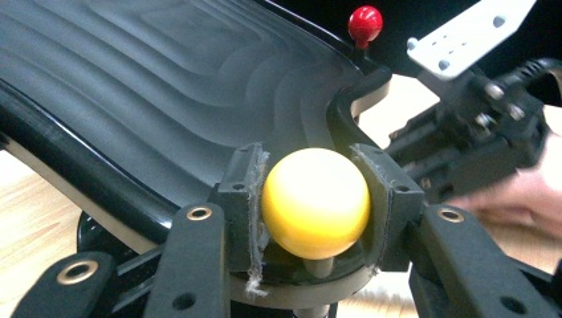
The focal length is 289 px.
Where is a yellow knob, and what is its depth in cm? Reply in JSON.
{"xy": [316, 202], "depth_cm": 8.0}
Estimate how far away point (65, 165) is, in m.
0.115
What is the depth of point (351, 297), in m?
0.197
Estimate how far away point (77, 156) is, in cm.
11.7
